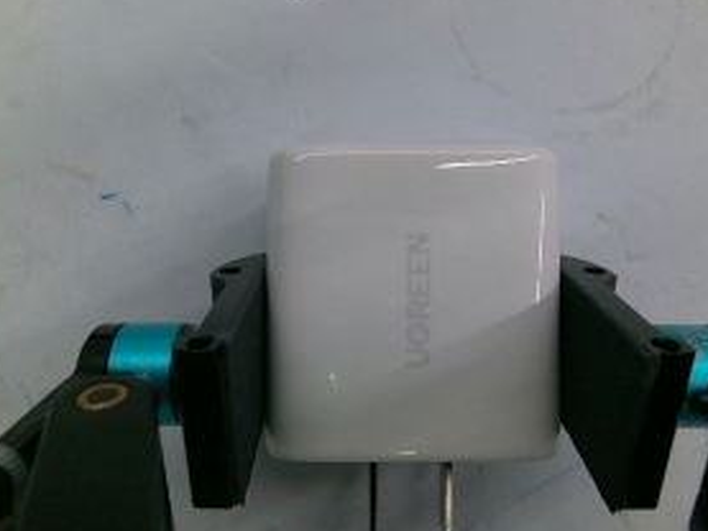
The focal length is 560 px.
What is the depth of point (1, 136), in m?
0.11
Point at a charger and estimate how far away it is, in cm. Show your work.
Location: (412, 231)
Opposite edges: (412, 151), (412, 460)
Size in the image = 460 - 151 = 309 px
Actual size ≈ 4.2 cm
Depth = focal length · actual size / size in the image = 560 · 4.2 / 309 = 7.6 cm
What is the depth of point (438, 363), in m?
0.07
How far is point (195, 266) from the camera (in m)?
0.11
